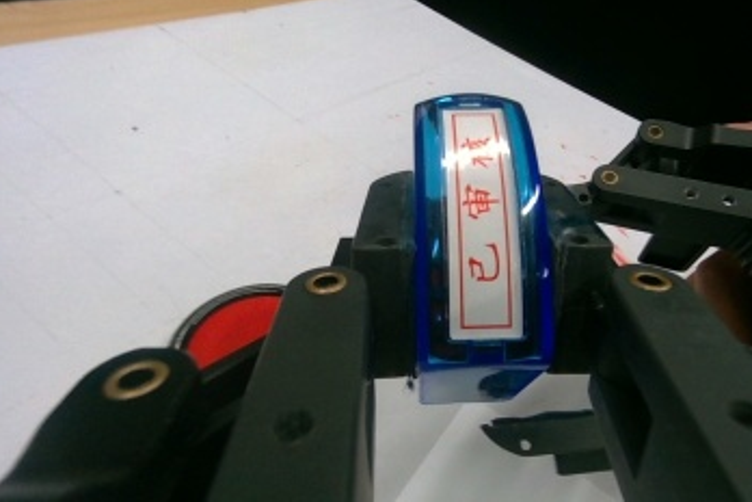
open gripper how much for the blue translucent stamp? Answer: 2.5 centimetres
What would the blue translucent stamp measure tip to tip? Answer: 6.5 centimetres
